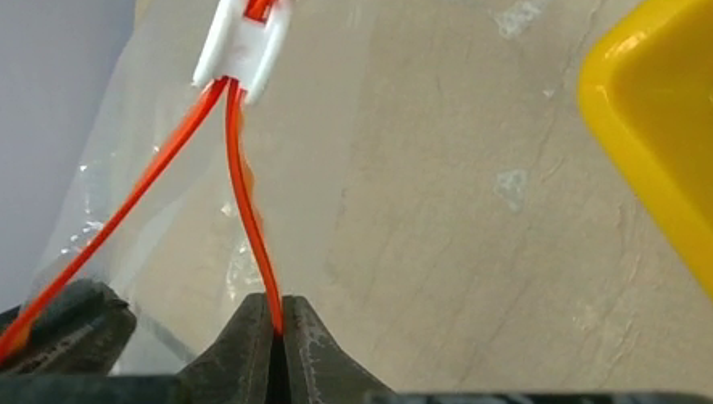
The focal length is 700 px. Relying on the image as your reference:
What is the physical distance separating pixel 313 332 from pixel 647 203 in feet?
0.40

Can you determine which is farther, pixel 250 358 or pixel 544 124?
pixel 544 124

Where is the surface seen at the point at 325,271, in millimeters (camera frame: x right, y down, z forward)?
(-18, 37, 383)

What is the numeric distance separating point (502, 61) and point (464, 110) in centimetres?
2.8

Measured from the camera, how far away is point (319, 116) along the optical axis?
37.5cm

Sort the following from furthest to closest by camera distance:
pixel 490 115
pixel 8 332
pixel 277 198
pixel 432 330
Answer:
pixel 277 198
pixel 432 330
pixel 490 115
pixel 8 332

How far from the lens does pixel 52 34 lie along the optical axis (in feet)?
1.63

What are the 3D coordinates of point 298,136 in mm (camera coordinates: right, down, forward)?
(-33, -37, 387)

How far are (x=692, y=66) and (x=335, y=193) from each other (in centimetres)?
19.8

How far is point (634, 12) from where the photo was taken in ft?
0.64

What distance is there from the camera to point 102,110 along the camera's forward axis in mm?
541

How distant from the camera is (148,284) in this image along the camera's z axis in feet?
1.71

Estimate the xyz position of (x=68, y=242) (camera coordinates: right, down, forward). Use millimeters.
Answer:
(-237, 33, 559)

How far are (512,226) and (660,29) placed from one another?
12.4 cm

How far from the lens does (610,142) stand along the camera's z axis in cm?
20.4

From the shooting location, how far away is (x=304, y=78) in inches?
14.94

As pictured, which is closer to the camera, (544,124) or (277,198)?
(544,124)

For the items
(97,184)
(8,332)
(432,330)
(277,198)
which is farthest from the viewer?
(97,184)

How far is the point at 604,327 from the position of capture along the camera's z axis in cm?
27.7

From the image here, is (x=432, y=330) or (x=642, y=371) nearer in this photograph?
(x=642, y=371)

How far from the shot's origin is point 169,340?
0.50m

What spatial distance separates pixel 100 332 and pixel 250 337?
5.9cm

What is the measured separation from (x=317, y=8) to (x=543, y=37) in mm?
134
